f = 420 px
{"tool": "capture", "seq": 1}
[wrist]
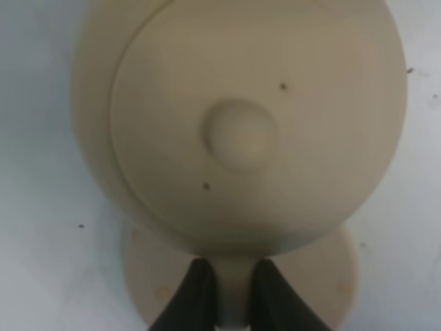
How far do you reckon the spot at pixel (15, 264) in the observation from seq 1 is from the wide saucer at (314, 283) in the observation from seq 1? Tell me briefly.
15.7 centimeters or so.

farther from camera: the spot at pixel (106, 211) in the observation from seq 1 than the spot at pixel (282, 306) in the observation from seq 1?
Yes.

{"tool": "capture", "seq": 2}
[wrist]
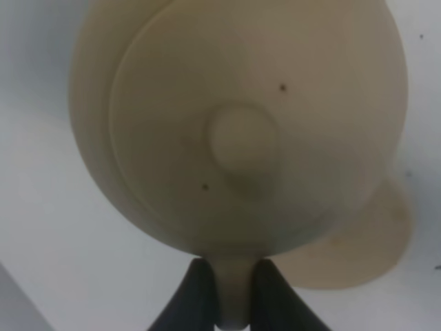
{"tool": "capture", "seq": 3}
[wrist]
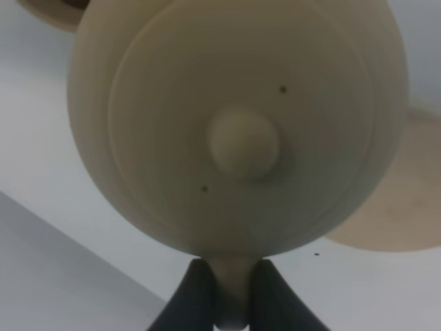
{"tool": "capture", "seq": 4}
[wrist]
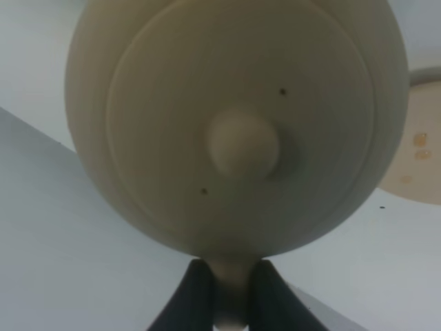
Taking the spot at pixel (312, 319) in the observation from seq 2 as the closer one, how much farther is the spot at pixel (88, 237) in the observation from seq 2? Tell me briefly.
Just about 23.5 centimeters.

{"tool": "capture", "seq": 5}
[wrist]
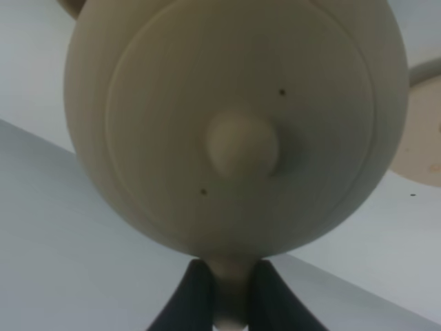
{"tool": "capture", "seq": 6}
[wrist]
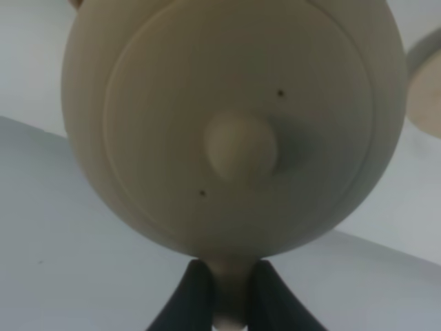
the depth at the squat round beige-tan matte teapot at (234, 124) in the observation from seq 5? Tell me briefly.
Approximately 9.0 centimeters.

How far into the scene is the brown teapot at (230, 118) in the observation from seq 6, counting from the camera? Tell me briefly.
9.0 centimeters or so.

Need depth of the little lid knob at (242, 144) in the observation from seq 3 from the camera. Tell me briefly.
About 9.0 centimeters.

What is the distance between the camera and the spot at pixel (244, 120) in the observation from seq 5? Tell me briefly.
Close to 9.0 centimeters.

